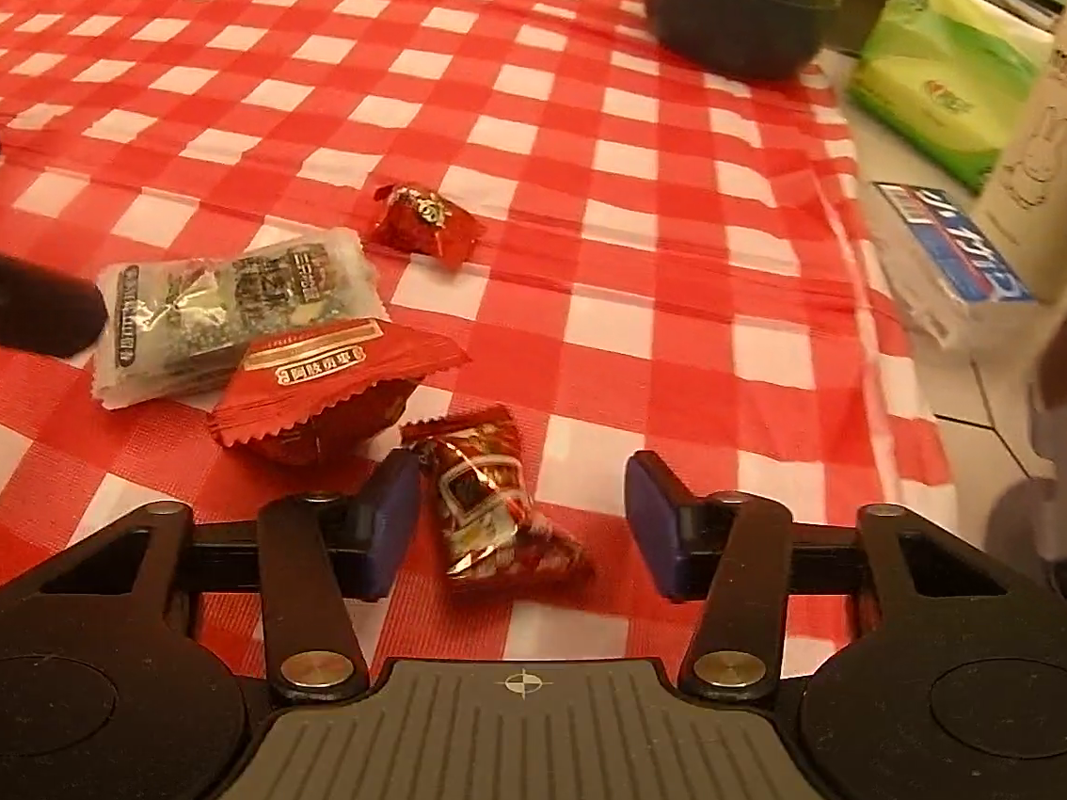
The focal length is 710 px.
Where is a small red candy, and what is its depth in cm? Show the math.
Position in the image: (426, 221)
Endpoints: (378, 209), (478, 243)
Size in pixels = √((478 − 378)² + (243 − 209)²) = 106 px
Real size ≈ 3.7 cm
Distance = focal length × real size / size in pixels = 710 × 3.7 / 106 = 24.8 cm
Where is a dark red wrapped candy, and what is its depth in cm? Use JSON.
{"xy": [492, 504], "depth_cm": 15.0}
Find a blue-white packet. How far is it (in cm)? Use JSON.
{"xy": [948, 259], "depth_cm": 24.3}
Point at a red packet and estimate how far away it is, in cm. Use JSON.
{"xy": [327, 391], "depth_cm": 13.6}
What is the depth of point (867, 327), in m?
0.233
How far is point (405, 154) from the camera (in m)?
0.286
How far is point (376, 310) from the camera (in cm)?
19.9
